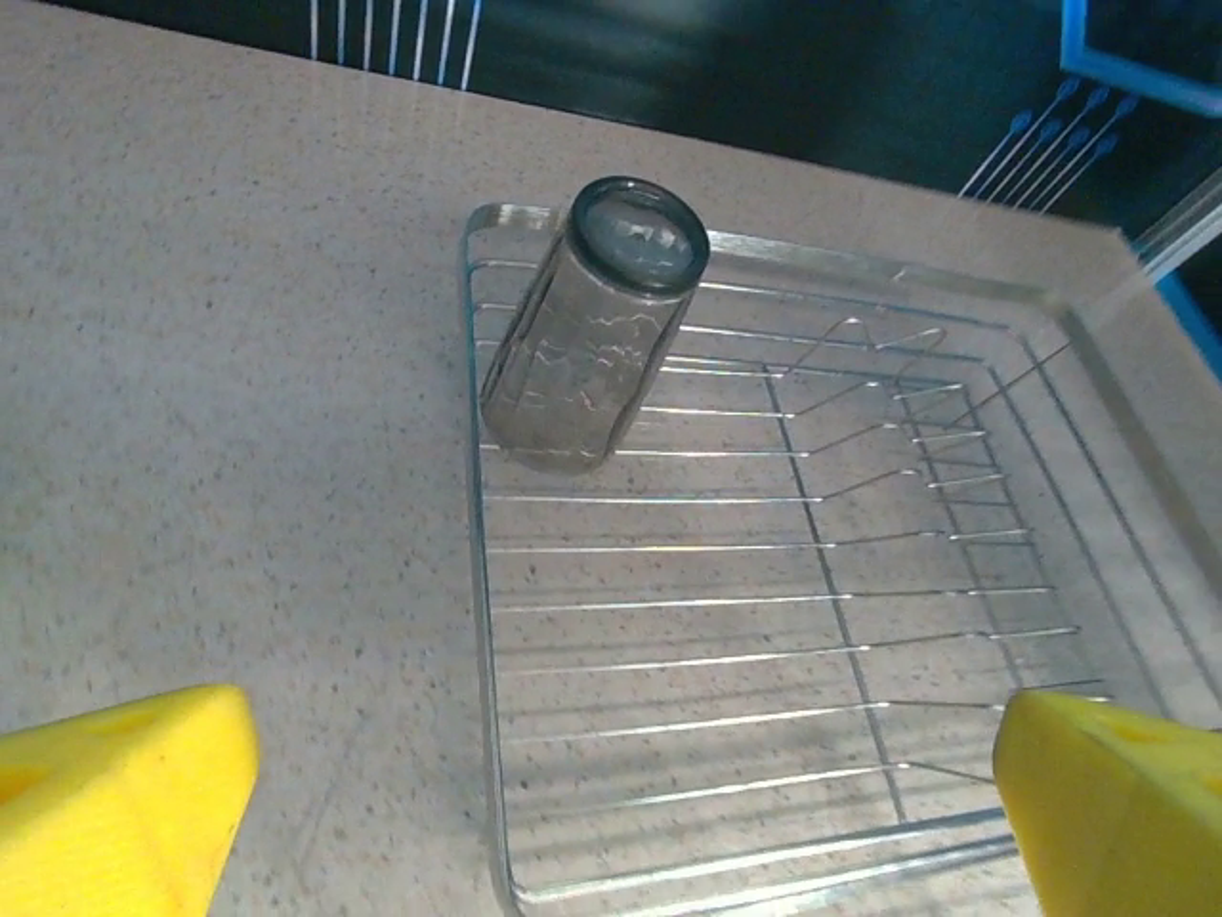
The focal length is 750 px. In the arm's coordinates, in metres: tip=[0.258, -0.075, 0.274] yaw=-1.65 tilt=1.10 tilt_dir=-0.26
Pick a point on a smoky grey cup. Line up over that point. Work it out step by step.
Smoky grey cup: pixel (590, 323)
Spot straight below the gripper: (408, 883)
Gap right in the image: about 0.030 m
Gap up in the image: about 0.196 m
Image right, in the arm's axes = (cos(yaw), sin(yaw)) = (cos(-1.65), sin(-1.65)) = (-0.079, -0.997)
Image up, in the arm's axes = (-sin(yaw), cos(yaw)) = (0.997, -0.079)
Move = gap right * image right + gap up * image up = 0.030 * (-0.079, -0.997) + 0.196 * (0.997, -0.079) = (0.193, -0.045) m
New position = tip + move = (0.258, -0.075) + (0.193, -0.045) = (0.451, -0.120) m
Length of the move = sqrt(0.193^2 + (-0.045)^2) = 0.198 m
Lined up before the move (within 0.02 m)? 0.198 >= 0.02, so no
